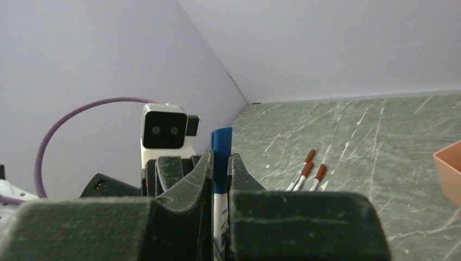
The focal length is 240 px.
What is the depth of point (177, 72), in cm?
84.0
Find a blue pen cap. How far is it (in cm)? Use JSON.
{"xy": [221, 134], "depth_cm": 14.4}
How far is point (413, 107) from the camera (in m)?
0.51
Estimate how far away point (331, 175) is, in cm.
50.1
